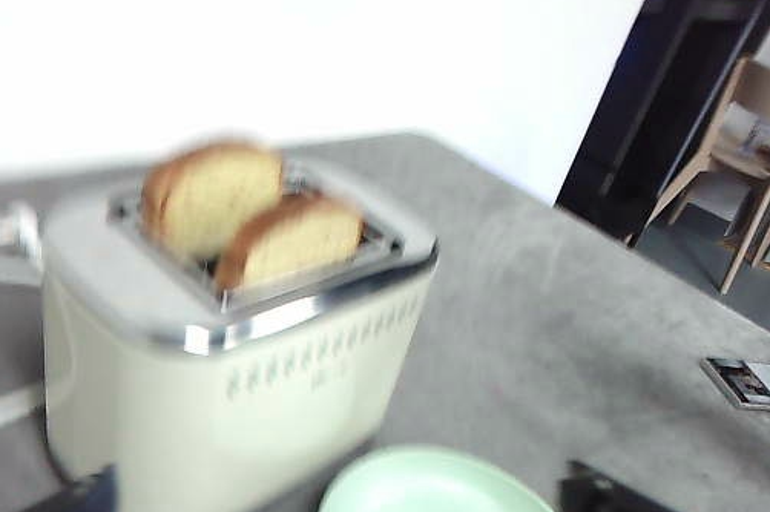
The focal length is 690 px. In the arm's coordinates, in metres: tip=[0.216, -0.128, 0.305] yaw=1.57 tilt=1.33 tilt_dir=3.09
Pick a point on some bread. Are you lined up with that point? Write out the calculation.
Bread: pixel (210, 195)
Going straight down, the gripper lands: below the picture
Error right in the picture ≈ -0.066 m
Error up in the picture ≈ 0.318 m
Picture right, in the arm's axes = (cos(yaw), sin(yaw)) = (cos(1.57), sin(1.57)) = (0.001, 1.000)
Picture up, in the arm's axes = (-sin(yaw), cos(yaw)) = (-1.000, 0.001)
Move = error right · picture right + error up · picture up = -0.066 · (0.001, 1.000) + 0.318 · (-1.000, 0.001) = (-0.318, -0.066) m
Goal = tip + move = (0.216, -0.128) + (-0.318, -0.066) = (-0.102, -0.194) m
Length of the move = √((-0.318)² + (-0.066)²) = 0.325 m
Lined up (within 0.02 m)? 0.325 ≥ 0.02, so no
